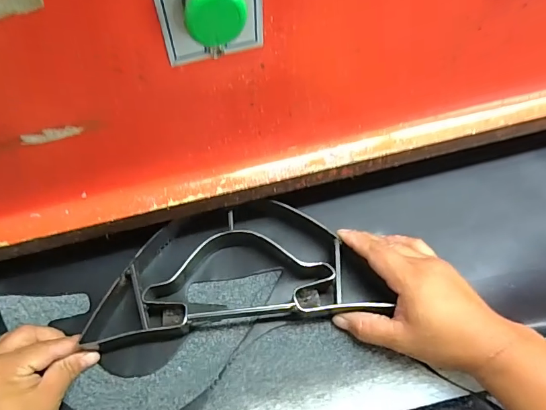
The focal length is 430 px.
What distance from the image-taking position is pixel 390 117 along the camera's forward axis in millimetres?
389

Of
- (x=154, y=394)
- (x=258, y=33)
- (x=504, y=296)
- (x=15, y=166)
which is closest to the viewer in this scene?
(x=258, y=33)

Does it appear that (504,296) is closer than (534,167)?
Yes

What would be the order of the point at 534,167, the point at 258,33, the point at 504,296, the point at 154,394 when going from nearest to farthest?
the point at 258,33 < the point at 154,394 < the point at 504,296 < the point at 534,167

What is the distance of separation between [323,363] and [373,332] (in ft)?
0.176

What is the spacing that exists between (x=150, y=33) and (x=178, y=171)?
0.446 feet

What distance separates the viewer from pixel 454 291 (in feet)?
1.121

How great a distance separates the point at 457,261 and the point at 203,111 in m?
0.273

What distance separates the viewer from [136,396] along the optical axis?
0.353 m

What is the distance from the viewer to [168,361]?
365 mm

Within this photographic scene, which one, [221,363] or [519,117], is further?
[519,117]

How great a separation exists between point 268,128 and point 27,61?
0.592 feet

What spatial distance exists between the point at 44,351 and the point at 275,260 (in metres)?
0.215

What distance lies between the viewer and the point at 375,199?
0.463 metres

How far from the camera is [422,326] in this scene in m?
0.334

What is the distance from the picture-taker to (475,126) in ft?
1.344

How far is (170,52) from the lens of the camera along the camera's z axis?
10.33 inches

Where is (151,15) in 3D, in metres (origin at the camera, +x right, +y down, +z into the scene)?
(-0.068, -0.106, 0.239)

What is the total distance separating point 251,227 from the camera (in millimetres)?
430

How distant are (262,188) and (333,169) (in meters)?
0.065

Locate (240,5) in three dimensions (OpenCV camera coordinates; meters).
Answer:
(-0.018, -0.105, 0.230)

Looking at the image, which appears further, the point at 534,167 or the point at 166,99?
the point at 534,167

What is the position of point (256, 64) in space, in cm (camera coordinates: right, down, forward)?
(-1.2, -9.5, 29.5)
